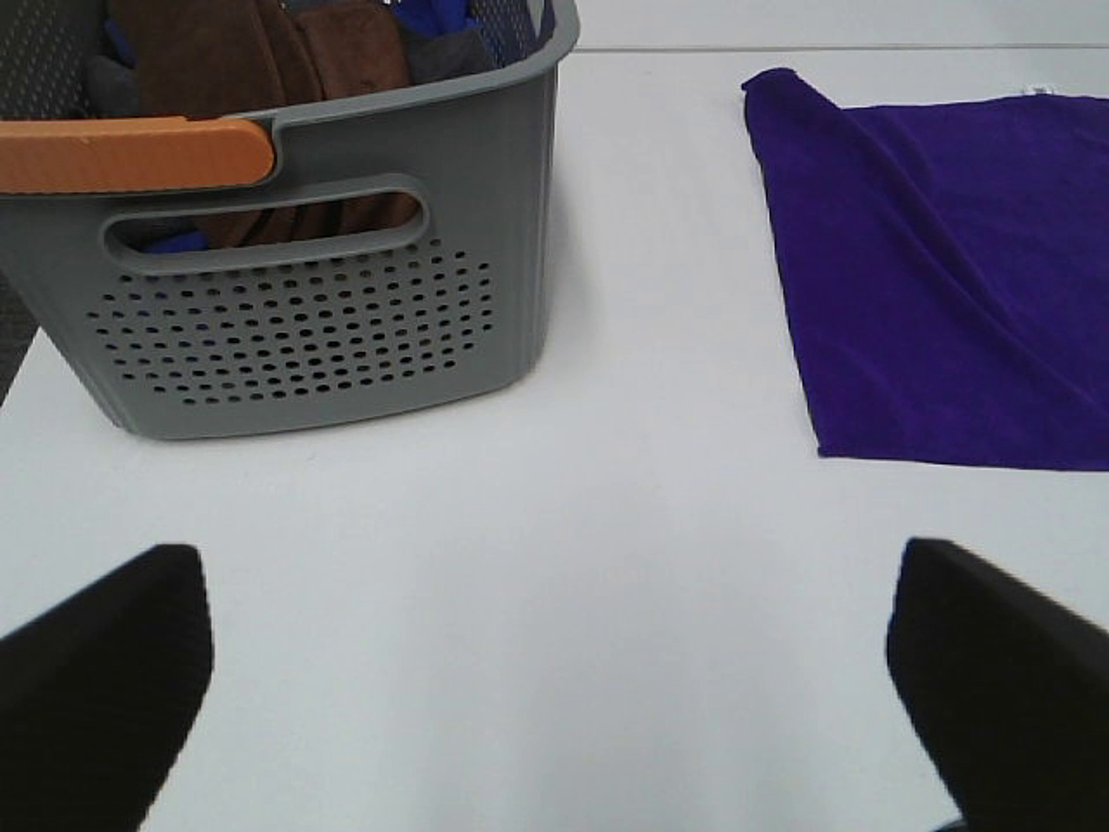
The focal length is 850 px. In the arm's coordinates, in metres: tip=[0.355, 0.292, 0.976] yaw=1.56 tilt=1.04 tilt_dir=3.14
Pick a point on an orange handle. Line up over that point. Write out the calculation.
Orange handle: pixel (97, 155)
Where the gripper would land: below the picture
Gap right in the picture ≈ -0.156 m
Gap up in the picture ≈ 0.197 m
Picture right, in the arm's axes = (cos(yaw), sin(yaw)) = (cos(1.56), sin(1.56)) = (0.011, 1.000)
Picture up, in the arm's axes = (-sin(yaw), cos(yaw)) = (-1.000, 0.011)
Move = gap right × picture right + gap up × picture up = -0.156 × (0.011, 1.000) + 0.197 × (-1.000, 0.011) = (-0.199, -0.154) m
New position = tip + move = (0.355, 0.292) + (-0.199, -0.154) = (0.156, 0.138) m
Distance to move = √((-0.199)² + (-0.154)²) = 0.252 m
Lined up to begin with (within 0.02 m)? 0.252 ≥ 0.02, so no
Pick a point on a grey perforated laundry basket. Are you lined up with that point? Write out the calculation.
Grey perforated laundry basket: pixel (260, 338)
Where the gripper would land: below the picture
Gap right in the picture ≈ -0.132 m
Gap up in the picture ≈ 0.214 m
Picture right, in the arm's axes = (cos(yaw), sin(yaw)) = (cos(1.56), sin(1.56)) = (0.011, 1.000)
Picture up, in the arm's axes = (-sin(yaw), cos(yaw)) = (-1.000, 0.011)
Move = gap right × picture right + gap up × picture up = -0.132 × (0.011, 1.000) + 0.214 × (-1.000, 0.011) = (-0.215, -0.130) m
New position = tip + move = (0.355, 0.292) + (-0.215, -0.130) = (0.140, 0.162) m
Distance to move = √((-0.215)² + (-0.130)²) = 0.251 m
Lined up (within 0.02 m)? 0.251 ≥ 0.02, so no
